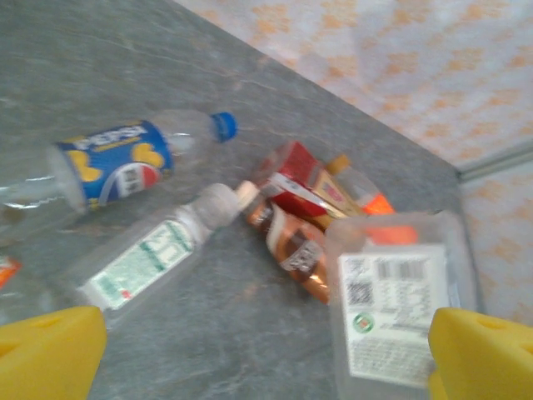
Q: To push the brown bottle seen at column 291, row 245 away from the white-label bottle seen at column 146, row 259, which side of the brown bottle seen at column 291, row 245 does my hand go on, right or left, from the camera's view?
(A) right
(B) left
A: B
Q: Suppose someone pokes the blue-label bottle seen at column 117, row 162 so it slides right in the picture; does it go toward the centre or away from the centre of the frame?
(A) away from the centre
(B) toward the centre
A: B
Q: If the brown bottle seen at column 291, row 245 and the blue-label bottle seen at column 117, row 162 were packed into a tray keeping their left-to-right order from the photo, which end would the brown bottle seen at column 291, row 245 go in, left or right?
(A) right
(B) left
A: A
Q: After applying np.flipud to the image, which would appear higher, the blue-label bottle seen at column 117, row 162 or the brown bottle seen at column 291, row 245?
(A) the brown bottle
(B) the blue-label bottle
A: A
